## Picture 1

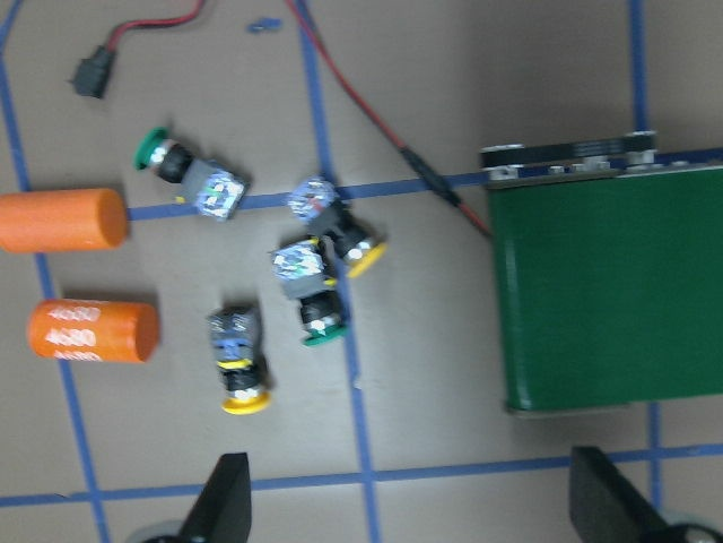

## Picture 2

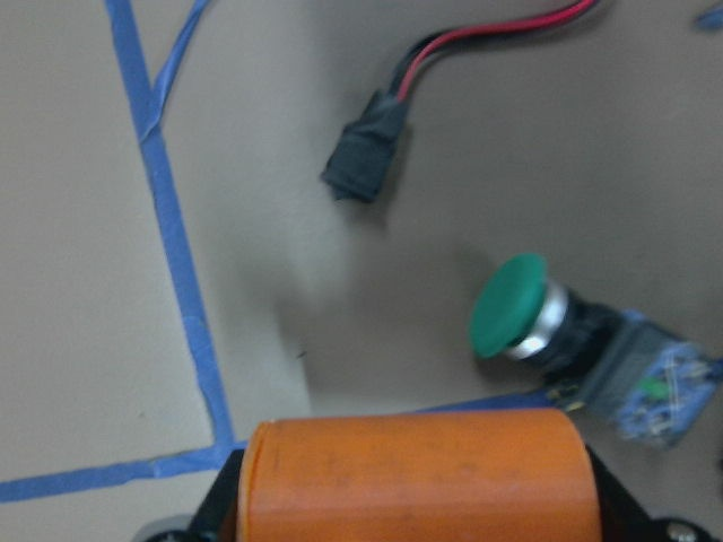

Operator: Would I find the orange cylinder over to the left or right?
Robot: right
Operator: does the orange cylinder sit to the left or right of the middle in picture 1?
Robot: left
